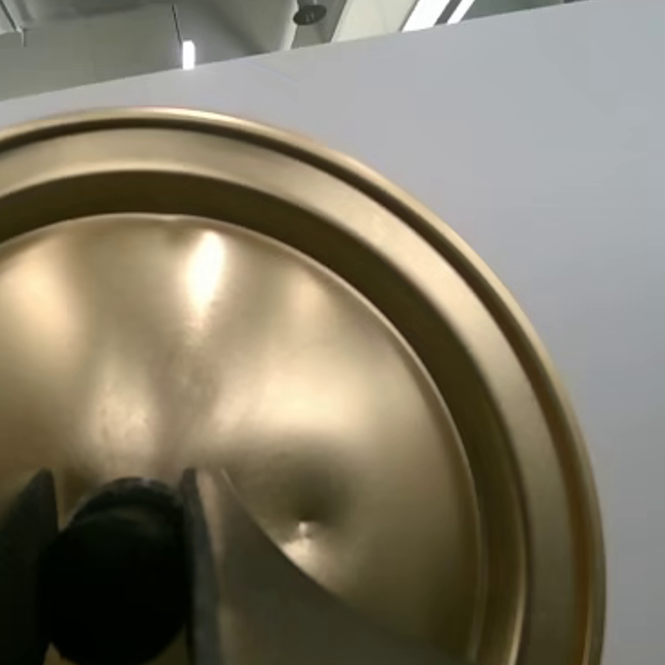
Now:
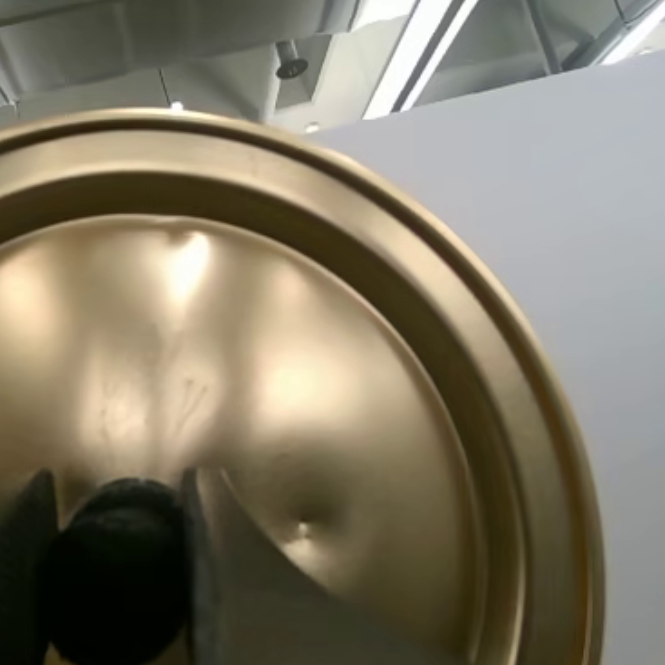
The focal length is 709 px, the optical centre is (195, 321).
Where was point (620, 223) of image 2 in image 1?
[653, 161]
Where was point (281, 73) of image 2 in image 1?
[298, 19]
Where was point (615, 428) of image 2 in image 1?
[626, 372]
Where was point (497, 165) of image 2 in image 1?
[530, 90]
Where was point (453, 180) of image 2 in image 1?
[483, 102]
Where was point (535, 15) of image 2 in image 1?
out of view
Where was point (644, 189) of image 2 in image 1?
out of view
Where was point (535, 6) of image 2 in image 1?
out of view
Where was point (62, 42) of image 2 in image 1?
out of view
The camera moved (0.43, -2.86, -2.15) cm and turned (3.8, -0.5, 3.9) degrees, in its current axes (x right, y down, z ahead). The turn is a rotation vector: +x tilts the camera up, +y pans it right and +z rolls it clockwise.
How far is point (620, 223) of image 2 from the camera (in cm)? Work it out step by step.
Match in image 1: (653, 161)
Lens distortion: too large to triangulate
Depth: about 49.5 cm
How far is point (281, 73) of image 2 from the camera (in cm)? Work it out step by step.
Match in image 1: (298, 19)
Lens distortion: small
Without the rotation = (298, 19) rotated by (-3.8, 0.5, -3.9) degrees = (283, 66)
Parallax in y = 66 - 73 = -7 px, too small to triangulate
Depth: about 316.9 cm
